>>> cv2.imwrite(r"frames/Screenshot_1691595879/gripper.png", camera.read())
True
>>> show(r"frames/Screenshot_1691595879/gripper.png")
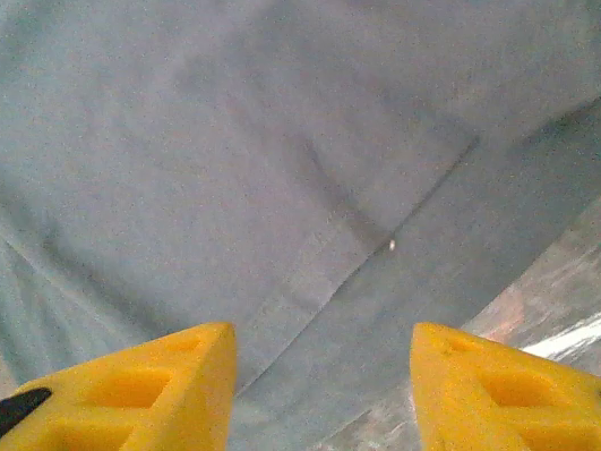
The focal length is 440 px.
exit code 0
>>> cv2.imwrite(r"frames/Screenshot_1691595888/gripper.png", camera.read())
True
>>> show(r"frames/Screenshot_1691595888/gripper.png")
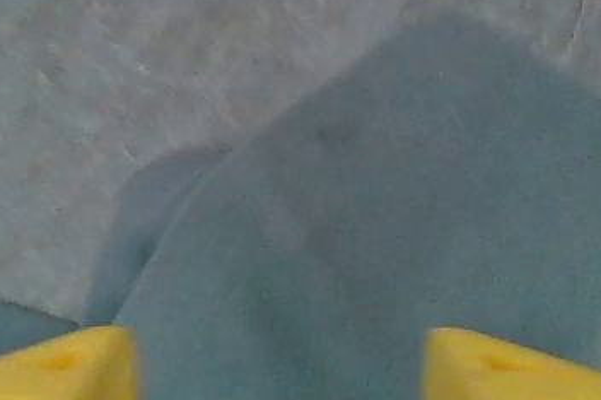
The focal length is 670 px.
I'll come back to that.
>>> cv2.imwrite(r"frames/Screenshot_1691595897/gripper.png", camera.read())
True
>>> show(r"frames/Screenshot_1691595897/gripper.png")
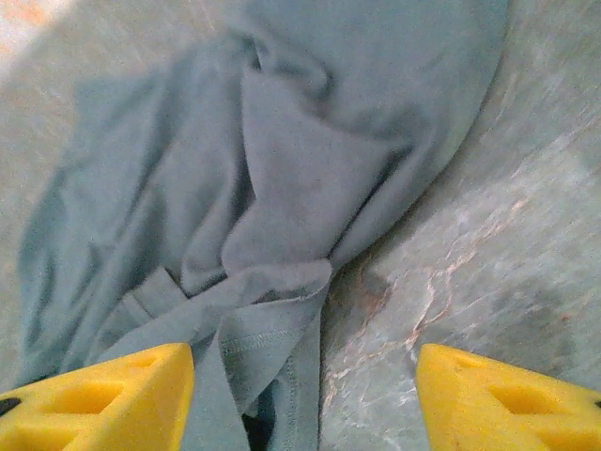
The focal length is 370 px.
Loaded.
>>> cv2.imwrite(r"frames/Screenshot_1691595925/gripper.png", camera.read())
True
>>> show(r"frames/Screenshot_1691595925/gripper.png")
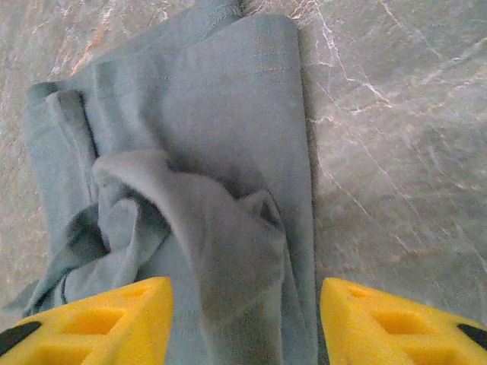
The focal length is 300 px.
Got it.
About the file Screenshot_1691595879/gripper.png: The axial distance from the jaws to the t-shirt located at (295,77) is 10.4 centimetres.
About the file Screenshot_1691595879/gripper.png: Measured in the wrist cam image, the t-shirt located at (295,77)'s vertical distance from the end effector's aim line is 3.1 centimetres up.
